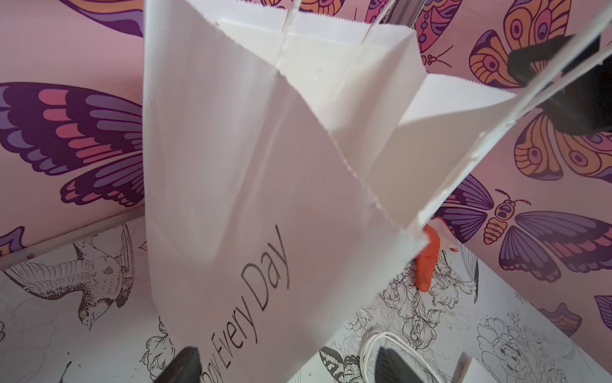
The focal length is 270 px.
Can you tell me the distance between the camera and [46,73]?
0.218m

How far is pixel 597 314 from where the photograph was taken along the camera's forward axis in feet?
1.483

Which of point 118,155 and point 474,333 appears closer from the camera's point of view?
point 118,155

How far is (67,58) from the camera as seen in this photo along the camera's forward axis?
0.222 m

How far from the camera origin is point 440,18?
1.596 ft

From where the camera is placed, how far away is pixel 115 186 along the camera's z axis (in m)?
0.323

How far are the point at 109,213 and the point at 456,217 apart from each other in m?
0.584

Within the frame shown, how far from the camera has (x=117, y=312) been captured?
258 millimetres

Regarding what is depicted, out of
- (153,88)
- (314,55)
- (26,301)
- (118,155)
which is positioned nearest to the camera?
(153,88)

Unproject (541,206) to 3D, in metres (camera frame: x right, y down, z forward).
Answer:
(0.375, 0.025, 0.463)

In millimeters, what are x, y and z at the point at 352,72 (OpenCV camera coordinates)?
(32, -77, 200)

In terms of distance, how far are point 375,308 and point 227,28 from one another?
0.344 m

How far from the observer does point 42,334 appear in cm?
22.6

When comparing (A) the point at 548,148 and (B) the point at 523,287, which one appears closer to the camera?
(A) the point at 548,148

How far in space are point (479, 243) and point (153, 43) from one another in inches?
23.50

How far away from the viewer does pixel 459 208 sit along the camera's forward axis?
21.50 inches

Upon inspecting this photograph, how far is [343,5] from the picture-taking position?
1.366ft

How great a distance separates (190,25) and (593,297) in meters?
0.637

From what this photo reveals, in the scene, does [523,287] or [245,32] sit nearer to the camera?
[245,32]

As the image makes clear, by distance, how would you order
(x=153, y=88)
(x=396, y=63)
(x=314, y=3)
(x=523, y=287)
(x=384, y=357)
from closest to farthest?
(x=384, y=357) < (x=153, y=88) < (x=396, y=63) < (x=314, y=3) < (x=523, y=287)

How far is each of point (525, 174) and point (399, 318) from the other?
12.11 inches

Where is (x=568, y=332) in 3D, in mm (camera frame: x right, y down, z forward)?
(444, 226, 482)
